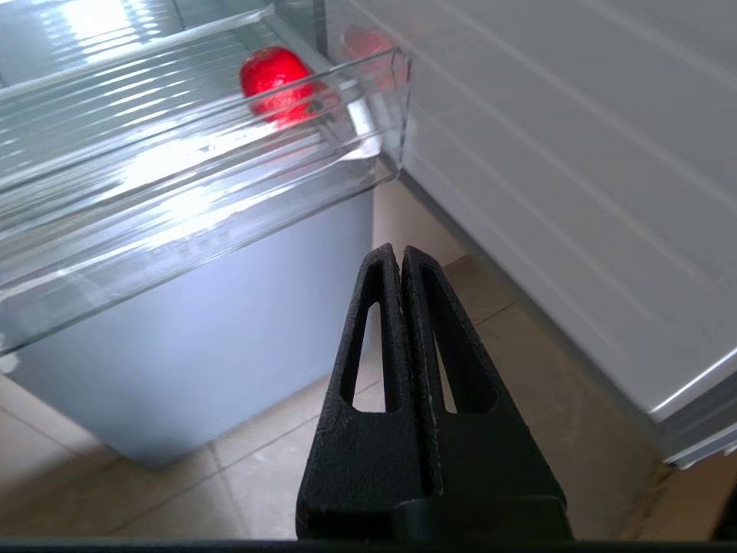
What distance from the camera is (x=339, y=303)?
1.057m

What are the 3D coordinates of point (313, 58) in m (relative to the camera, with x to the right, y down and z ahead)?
(-0.070, -0.274, 0.628)

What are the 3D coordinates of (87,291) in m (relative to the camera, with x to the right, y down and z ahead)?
(-0.260, 0.014, 0.454)

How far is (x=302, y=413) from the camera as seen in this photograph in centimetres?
128.2

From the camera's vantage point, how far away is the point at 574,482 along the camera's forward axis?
119.4 centimetres

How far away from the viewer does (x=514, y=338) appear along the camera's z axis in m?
1.381

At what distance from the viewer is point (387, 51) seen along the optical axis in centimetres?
46.5

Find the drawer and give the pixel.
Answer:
[171,200]

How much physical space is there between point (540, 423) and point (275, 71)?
3.522 ft

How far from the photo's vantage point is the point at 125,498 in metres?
1.168

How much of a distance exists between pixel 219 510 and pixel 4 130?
935mm

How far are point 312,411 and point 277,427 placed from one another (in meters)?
0.096

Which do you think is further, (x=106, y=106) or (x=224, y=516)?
(x=224, y=516)

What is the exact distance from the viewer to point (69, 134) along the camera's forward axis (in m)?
0.604

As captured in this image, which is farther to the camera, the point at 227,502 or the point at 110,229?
the point at 227,502

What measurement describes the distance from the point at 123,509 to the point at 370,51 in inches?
46.00

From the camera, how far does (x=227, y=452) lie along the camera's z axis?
1227mm

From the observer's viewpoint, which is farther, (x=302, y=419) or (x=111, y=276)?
(x=302, y=419)
